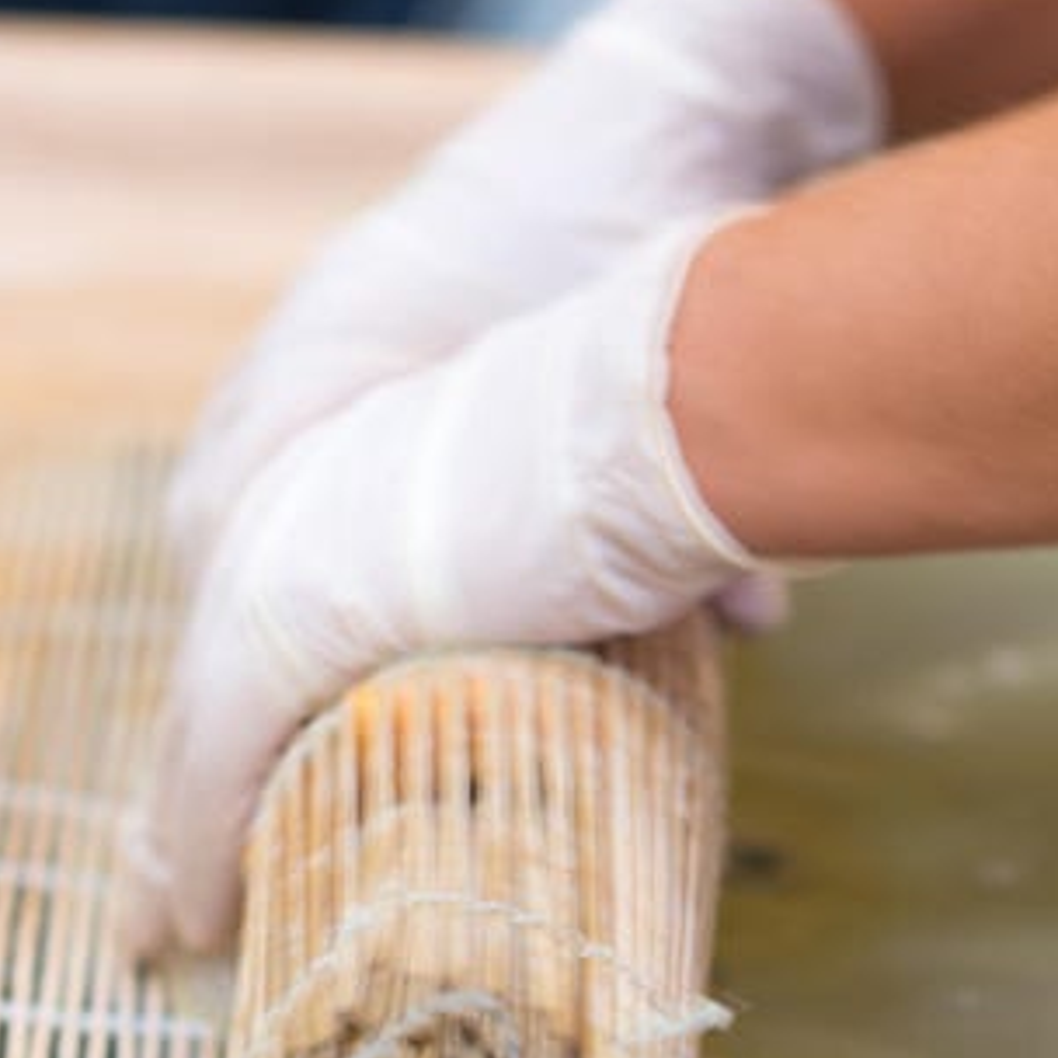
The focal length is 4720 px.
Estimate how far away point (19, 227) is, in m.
1.042
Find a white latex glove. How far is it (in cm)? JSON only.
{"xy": [429, 555], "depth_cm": 76.2}
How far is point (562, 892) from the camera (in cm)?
71.1
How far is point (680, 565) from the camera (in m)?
0.758
